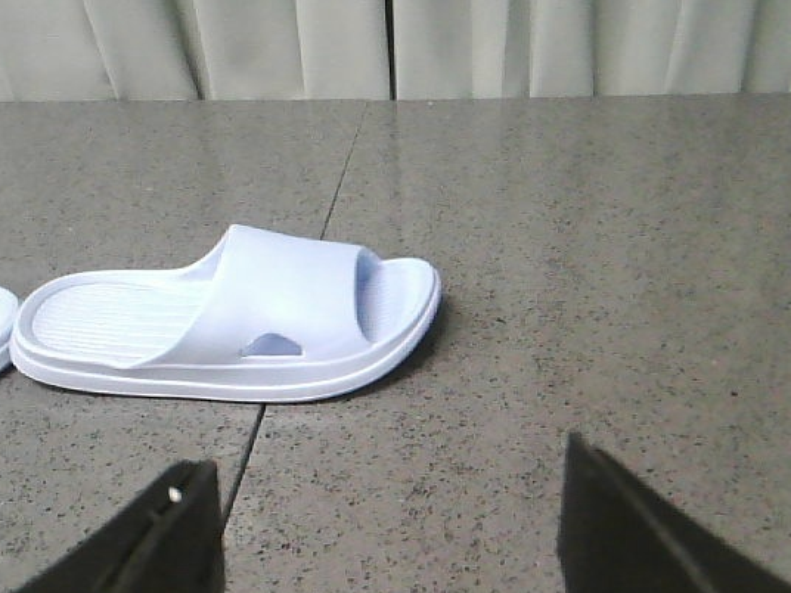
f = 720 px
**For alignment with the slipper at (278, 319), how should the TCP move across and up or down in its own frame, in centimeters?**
It's 5.4 centimeters left and 6.5 centimeters down in the gripper's frame.

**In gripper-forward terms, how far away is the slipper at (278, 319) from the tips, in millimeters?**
About 251 millimeters, forward only.

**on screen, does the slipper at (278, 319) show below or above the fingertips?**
The slipper at (278, 319) appears above the fingertips in the photo.

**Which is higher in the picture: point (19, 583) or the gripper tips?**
In the picture, the gripper tips appear higher than point (19, 583).

